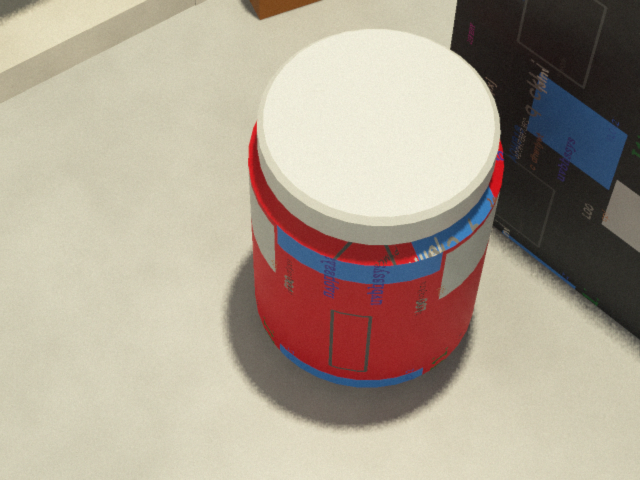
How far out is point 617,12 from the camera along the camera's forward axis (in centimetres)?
41.5

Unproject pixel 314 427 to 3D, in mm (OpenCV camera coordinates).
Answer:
(-2, 68, 505)

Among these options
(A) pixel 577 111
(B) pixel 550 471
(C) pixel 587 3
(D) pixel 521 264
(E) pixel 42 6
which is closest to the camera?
(C) pixel 587 3

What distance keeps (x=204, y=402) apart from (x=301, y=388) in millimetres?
36

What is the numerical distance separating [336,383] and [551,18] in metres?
0.15

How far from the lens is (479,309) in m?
0.53

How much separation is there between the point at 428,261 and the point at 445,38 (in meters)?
0.19

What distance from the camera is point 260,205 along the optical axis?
44.6 centimetres

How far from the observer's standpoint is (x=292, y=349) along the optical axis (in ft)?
1.65

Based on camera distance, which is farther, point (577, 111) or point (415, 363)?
point (415, 363)

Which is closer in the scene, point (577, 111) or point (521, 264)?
point (577, 111)

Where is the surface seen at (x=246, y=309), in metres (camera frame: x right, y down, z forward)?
(-0.028, 0.026, 0.530)

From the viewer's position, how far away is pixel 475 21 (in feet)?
1.54

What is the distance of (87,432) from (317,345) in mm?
90

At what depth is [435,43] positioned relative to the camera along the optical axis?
17.86 inches

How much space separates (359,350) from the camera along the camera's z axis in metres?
0.48

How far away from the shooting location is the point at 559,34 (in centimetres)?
44.2

